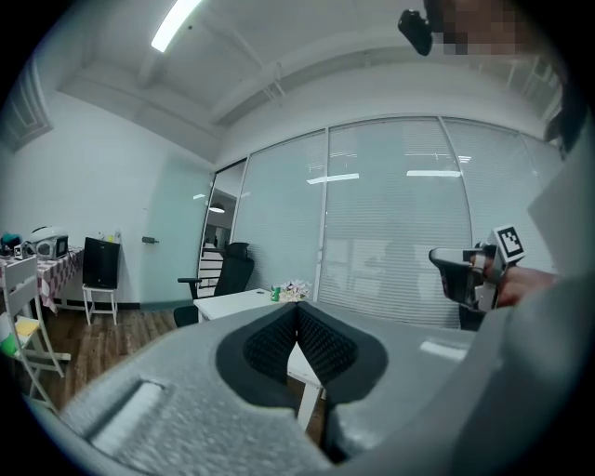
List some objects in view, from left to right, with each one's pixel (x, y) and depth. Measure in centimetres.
black office chair: [237, 269], 129.3 cm
green can: [275, 290], 95.9 cm
pink white flower bouquet: [293, 290], 81.4 cm

